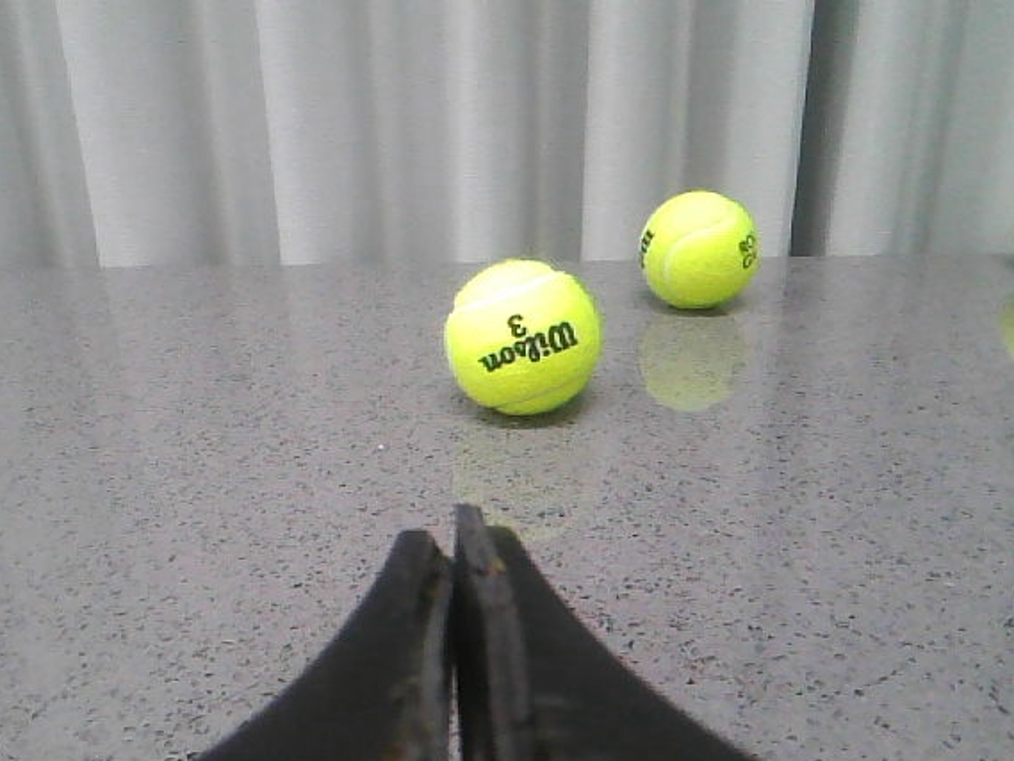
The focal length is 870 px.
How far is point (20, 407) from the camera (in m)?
0.456
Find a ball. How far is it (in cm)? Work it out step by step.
Location: (523, 325)
Edge pixels: (495, 408), (550, 267)
Size in pixels = sqrt((550 - 495)^2 + (408 - 267)^2) = 151 px
Real size ≈ 6.8 cm
Distance from the camera = focal length * real size / size in pixels = 870 * 6.8 / 151 = 39.2 cm
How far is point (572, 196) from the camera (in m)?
0.662
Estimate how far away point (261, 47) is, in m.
0.640
